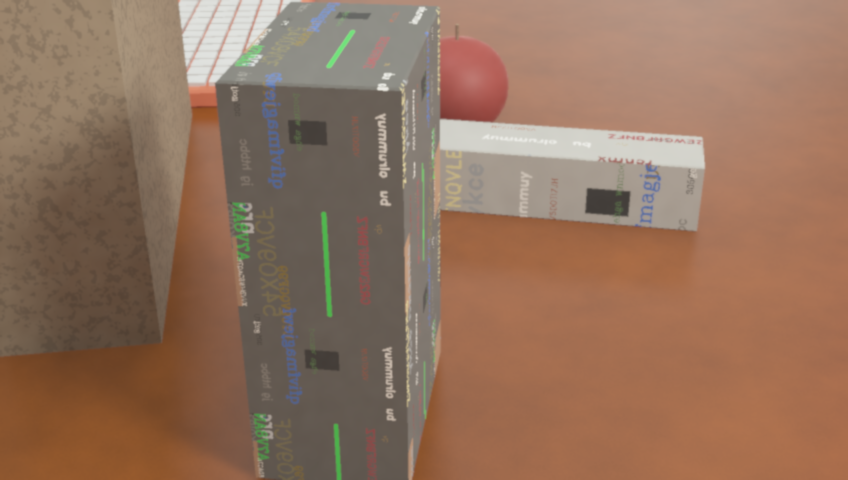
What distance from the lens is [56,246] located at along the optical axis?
1.558 feet

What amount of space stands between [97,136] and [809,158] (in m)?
0.46

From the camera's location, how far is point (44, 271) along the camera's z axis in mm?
480

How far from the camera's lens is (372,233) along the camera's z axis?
0.36m

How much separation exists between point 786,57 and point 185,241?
0.54 meters

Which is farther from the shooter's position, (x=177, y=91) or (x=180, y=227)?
(x=177, y=91)

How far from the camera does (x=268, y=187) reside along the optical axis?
1.173ft

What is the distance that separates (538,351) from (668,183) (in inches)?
5.95

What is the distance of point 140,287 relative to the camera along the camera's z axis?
490 millimetres

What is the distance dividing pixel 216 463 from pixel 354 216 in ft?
0.44

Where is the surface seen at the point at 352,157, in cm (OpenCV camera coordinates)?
(-2.3, -2.7, 34.8)

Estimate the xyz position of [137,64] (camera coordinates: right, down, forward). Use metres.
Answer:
(-0.133, -0.082, 0.493)

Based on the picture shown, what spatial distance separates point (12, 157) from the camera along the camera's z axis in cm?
45.3

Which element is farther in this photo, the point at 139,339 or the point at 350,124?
the point at 139,339

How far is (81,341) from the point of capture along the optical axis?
1.638 feet

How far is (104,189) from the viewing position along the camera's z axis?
0.47m

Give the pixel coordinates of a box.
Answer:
(336, 235)

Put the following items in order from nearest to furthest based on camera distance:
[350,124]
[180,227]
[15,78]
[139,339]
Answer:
[350,124] < [15,78] < [139,339] < [180,227]
